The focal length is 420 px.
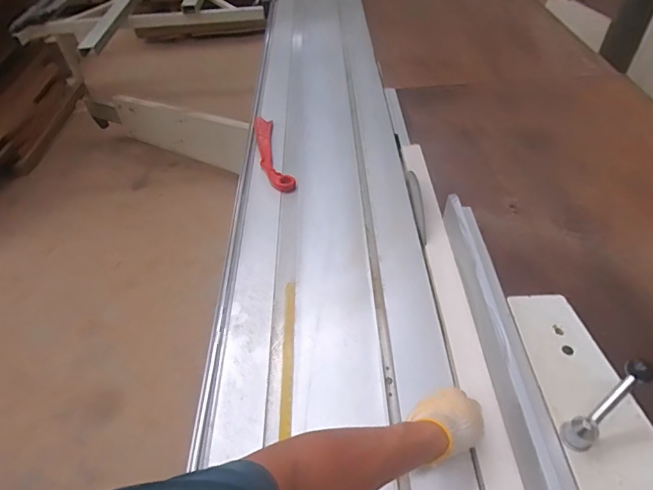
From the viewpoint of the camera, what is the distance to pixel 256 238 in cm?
90.0

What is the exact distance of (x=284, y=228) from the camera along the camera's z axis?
910mm

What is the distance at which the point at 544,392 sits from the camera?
1.988 feet

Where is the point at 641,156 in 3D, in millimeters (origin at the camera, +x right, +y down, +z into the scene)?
(721, -202, 996)

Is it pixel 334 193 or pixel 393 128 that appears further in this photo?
pixel 393 128

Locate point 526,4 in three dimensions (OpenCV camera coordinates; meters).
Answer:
(0.780, -0.941, 1.682)

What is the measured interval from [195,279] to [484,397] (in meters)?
1.73

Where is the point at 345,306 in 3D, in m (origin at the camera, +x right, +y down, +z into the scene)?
(0.033, 0.114, 0.780)

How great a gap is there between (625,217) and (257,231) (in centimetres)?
74.7

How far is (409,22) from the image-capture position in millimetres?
1568

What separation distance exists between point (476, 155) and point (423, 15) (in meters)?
0.85

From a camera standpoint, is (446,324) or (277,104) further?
(277,104)

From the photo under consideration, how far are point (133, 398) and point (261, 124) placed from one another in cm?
152.3

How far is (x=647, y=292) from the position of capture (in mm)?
739

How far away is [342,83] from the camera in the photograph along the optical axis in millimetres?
1304

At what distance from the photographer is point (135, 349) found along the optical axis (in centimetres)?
196.7

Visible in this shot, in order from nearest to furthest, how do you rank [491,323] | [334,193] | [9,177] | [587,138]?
[491,323]
[334,193]
[587,138]
[9,177]

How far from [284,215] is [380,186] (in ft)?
0.99

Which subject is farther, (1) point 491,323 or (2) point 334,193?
(2) point 334,193

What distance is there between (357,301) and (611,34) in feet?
7.17

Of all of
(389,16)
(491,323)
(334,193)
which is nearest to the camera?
(491,323)

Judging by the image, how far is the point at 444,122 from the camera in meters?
1.17

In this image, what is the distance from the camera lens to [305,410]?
0.65m
